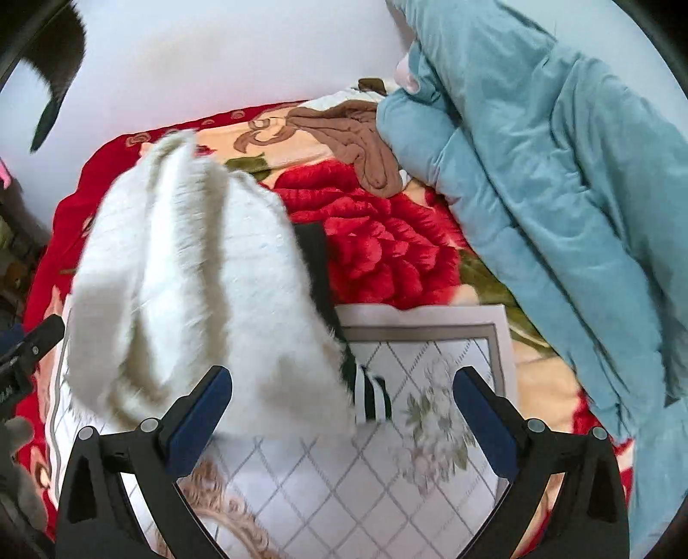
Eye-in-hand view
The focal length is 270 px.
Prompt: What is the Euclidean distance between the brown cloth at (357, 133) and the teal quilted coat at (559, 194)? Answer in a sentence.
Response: I get 486 mm.

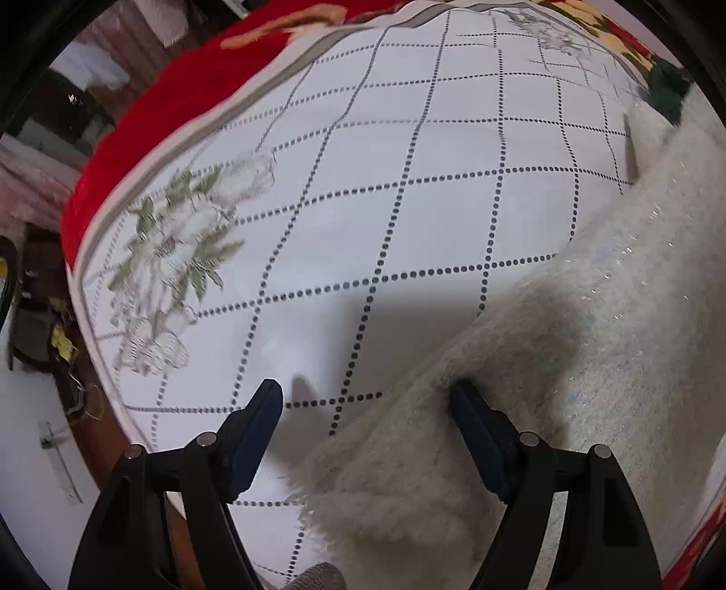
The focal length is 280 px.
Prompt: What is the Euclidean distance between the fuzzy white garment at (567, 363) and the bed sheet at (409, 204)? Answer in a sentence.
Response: I get 104 mm.

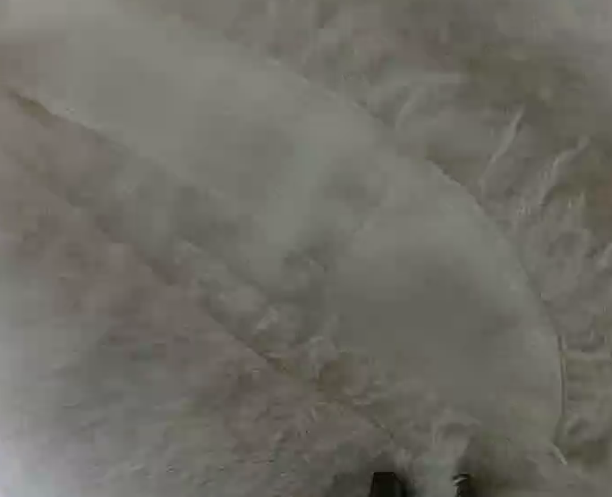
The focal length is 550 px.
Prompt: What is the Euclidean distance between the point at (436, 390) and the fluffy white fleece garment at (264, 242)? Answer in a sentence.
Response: I get 50 mm.

